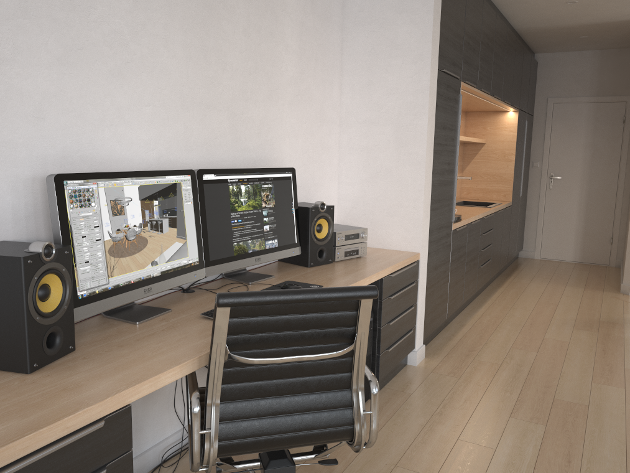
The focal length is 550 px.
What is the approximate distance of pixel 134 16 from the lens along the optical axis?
2.08 m

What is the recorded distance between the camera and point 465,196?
21.8 feet

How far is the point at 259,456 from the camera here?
6.17 feet

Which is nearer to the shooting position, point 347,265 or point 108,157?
point 108,157

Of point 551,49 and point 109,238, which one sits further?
point 551,49

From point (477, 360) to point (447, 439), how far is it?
1.16 metres

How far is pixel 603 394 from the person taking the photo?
3.23m

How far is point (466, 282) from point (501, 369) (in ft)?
4.07

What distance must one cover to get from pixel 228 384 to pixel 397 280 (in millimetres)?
1719

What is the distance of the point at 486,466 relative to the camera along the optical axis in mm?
2458

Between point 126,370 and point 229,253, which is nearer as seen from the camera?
point 126,370

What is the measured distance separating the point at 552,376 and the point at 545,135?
4.63m

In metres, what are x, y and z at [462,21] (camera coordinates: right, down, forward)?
(1.03, -1.51, 3.87)

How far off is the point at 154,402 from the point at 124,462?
955 millimetres

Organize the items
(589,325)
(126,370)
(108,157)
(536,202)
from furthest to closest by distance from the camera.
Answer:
(536,202)
(589,325)
(108,157)
(126,370)

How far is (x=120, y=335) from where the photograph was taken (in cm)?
184

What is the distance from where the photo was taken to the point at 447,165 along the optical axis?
3.87 metres

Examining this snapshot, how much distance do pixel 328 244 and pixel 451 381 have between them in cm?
118

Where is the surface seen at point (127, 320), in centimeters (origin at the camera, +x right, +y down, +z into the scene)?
(-67, 30, 197)

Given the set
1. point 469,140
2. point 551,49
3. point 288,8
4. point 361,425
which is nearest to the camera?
point 361,425

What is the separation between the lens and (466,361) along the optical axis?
12.2 feet

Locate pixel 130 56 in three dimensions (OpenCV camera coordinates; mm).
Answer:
(-696, -678, 2084)

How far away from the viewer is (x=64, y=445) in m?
1.25
